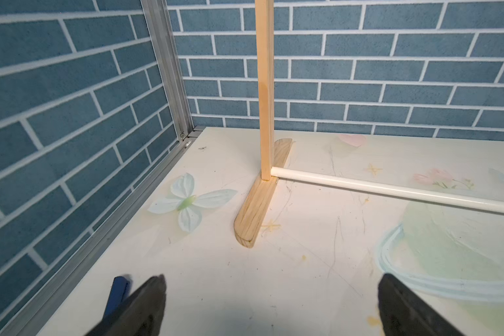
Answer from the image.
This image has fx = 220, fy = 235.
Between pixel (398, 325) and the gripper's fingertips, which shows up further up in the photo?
the gripper's fingertips
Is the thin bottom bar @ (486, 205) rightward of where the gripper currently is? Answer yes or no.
yes
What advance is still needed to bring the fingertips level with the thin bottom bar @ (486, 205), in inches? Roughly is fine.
approximately 6in
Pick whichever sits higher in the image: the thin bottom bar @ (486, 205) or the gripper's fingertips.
the thin bottom bar @ (486, 205)
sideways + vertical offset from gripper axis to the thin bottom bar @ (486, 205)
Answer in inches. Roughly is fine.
right 11in / down 4in
